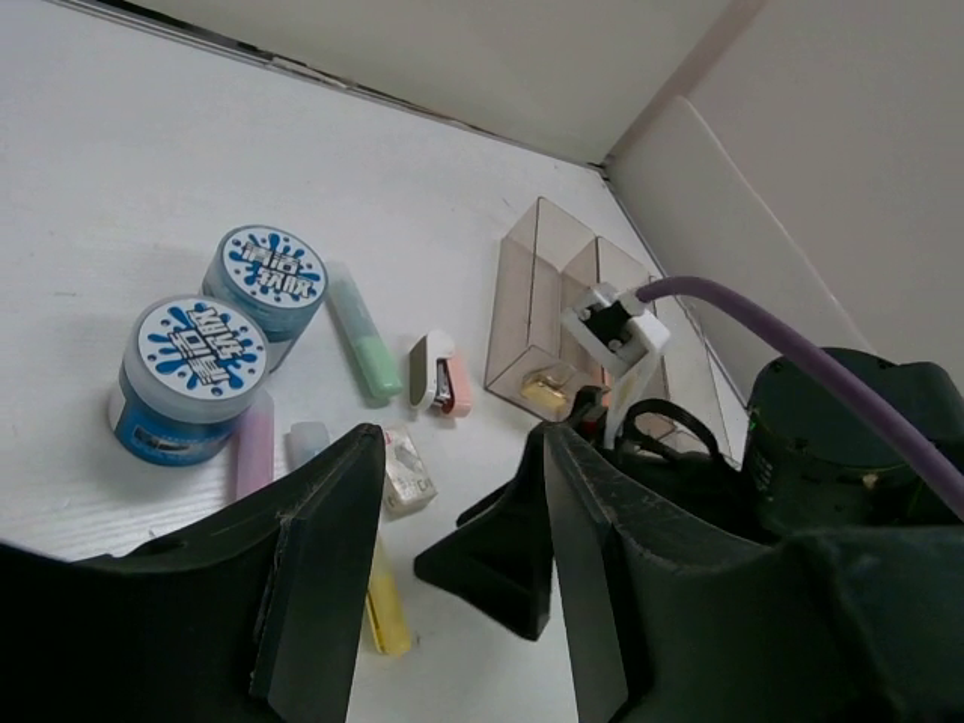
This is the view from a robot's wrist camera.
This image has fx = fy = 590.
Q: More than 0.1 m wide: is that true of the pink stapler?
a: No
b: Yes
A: a
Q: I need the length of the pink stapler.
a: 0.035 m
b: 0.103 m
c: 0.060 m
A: c
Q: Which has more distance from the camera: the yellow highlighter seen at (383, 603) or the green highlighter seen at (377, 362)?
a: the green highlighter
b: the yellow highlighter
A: a
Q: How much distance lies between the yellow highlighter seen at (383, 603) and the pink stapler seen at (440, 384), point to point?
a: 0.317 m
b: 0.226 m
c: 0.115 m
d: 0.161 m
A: d
